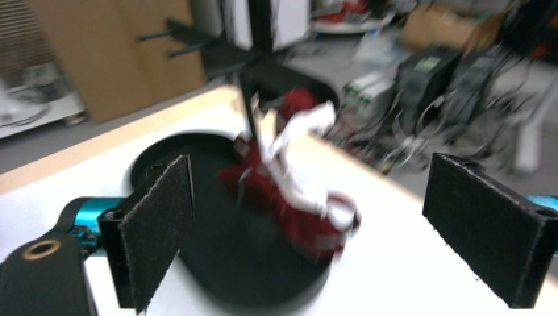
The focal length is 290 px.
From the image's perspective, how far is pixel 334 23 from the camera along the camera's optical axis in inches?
103.46

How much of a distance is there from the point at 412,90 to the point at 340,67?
0.915 metres

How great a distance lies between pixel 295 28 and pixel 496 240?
2434mm

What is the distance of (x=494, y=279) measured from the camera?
0.072 metres

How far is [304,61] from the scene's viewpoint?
7.643 ft

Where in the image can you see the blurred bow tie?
[299, 208]

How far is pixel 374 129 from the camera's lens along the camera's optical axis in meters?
1.578

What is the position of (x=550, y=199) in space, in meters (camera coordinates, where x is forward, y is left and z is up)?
(0.073, -0.070, -0.011)

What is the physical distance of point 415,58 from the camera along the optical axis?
1.398 metres

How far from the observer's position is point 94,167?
1.395 ft

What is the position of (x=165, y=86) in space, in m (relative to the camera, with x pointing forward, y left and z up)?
(1.848, 0.736, 0.461)

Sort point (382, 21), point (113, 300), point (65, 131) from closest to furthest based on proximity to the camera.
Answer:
point (113, 300), point (65, 131), point (382, 21)

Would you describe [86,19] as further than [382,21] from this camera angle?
No

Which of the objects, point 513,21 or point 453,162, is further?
point 513,21

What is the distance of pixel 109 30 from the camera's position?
1.507m

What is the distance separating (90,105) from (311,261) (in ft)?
5.894

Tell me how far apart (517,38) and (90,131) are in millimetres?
2965

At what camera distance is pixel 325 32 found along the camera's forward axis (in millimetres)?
2806
